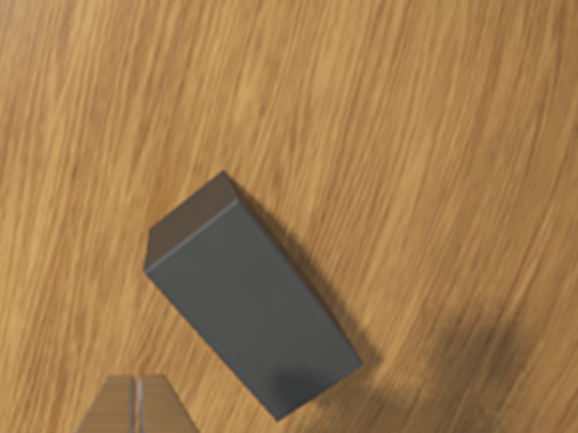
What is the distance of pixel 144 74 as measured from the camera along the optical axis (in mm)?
224

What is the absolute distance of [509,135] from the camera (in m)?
0.270

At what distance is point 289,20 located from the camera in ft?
0.759

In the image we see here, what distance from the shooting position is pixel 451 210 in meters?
0.273

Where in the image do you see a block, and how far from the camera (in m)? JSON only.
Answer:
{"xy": [247, 297], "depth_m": 0.199}

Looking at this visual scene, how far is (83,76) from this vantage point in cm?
21.8

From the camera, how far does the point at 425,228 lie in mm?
272

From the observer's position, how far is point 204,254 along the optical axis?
0.627 ft
